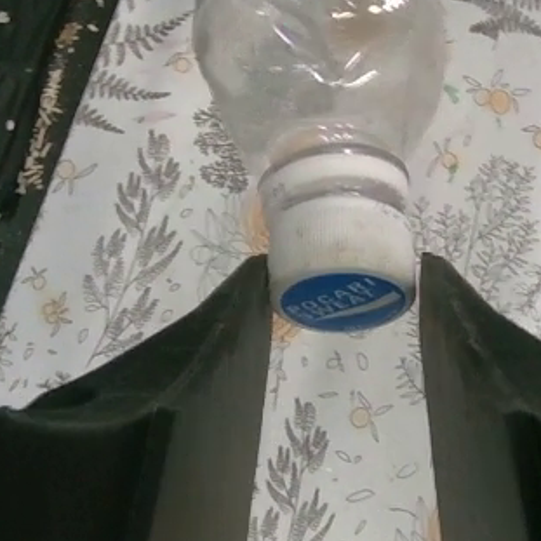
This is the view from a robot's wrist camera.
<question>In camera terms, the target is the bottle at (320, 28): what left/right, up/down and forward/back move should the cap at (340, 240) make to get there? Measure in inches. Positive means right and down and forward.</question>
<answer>(-0.2, -1.7, 0.6)</answer>
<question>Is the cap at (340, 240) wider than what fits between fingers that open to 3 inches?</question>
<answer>Nope.</answer>
